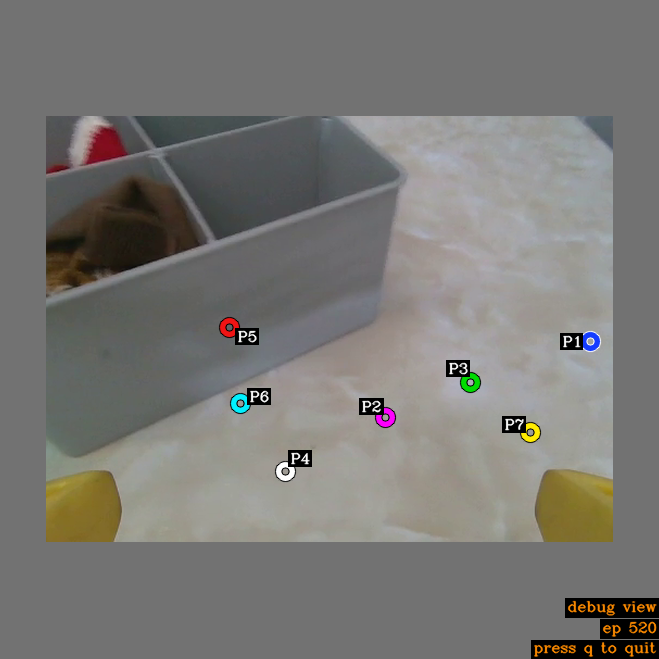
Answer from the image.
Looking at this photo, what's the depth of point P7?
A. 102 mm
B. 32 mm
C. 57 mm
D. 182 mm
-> D
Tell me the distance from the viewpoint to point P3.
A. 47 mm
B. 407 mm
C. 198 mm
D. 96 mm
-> C
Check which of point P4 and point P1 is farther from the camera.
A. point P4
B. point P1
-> B
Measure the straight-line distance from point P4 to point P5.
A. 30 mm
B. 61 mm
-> B
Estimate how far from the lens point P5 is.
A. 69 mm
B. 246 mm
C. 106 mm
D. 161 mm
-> D
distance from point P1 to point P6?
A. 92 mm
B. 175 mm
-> B
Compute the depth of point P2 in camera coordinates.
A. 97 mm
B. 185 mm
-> B
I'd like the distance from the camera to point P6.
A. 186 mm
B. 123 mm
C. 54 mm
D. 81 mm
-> A
